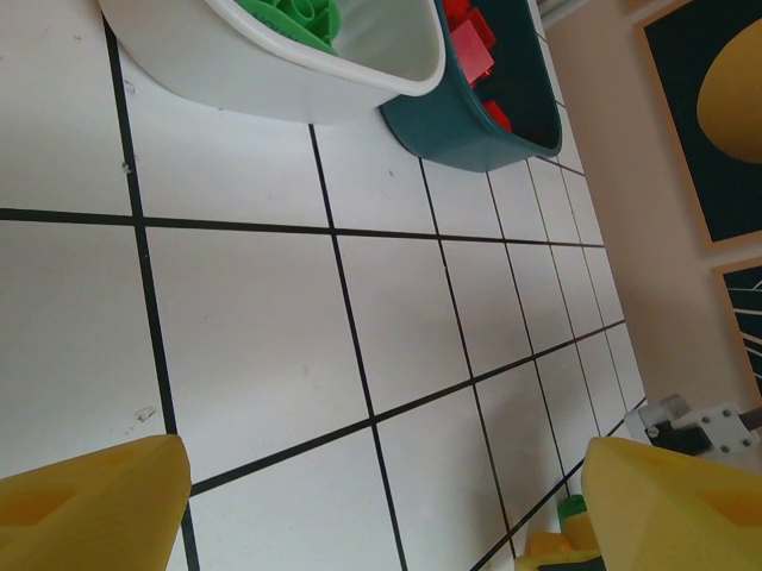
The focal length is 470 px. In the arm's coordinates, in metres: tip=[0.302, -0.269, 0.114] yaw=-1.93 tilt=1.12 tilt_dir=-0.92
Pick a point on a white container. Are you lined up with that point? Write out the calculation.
White container: at (210, 52)
Where the gripper would land if it went straight down: (156, 470)
Gap right in the image ≈ -0.027 m (as if seen from straight overhead; perspective puts the point's pixel right of the landing spot)
Gap up in the image ≈ 0.140 m
Image right, in the arm's axes = (cos(yaw), sin(yaw)) = (cos(-1.93), sin(-1.93)) = (-0.352, -0.936)
Image up, in the arm's axes = (-sin(yaw), cos(yaw)) = (0.936, -0.352)
Move = gap right × image right + gap up × image up = -0.027 × (-0.352, -0.936) + 0.140 × (0.936, -0.352) = (0.141, -0.024) m
Target = tip + move = (0.302, -0.269) + (0.141, -0.024) = (0.443, -0.293) m
Distance to move = √(0.141² + (-0.024)²) = 0.143 m
Lined up (within 0.02 m)? 0.143 ≥ 0.02, so no
